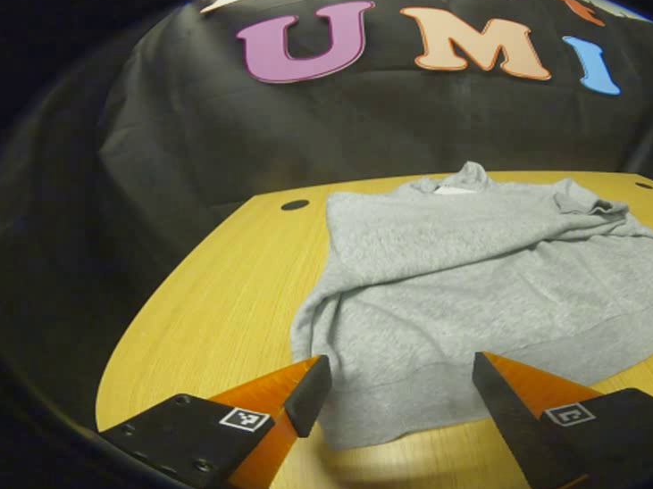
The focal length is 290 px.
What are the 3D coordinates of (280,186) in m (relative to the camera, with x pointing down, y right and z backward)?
(-0.168, -0.124, -0.714)

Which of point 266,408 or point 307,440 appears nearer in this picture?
point 266,408

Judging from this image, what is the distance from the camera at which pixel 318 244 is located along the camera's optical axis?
1.249 ft

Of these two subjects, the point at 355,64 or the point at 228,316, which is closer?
the point at 228,316

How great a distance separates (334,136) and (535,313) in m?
0.606

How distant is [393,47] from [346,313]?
0.642m

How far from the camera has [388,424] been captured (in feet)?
0.440

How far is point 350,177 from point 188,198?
44.5 centimetres

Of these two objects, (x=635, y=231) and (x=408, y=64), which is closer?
(x=635, y=231)

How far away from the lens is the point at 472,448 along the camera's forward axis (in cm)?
10.4

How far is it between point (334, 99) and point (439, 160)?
12.14 inches

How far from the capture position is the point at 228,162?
679mm

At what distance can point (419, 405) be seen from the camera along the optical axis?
140 mm

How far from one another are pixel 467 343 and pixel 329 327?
0.353ft

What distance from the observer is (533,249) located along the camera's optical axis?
0.252 metres

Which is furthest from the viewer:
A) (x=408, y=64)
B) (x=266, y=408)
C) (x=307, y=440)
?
(x=408, y=64)

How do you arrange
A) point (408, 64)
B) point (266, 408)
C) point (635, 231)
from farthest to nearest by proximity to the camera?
point (408, 64), point (635, 231), point (266, 408)

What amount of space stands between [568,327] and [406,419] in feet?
0.487

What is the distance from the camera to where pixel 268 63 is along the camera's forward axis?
53.1 centimetres

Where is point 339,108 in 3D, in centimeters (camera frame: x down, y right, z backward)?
(-36.2, 1.2, -60.3)

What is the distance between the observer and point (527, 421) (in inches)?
2.38

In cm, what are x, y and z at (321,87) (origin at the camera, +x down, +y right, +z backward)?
(-41.4, -3.8, -57.4)

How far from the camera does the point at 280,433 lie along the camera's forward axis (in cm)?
8.2
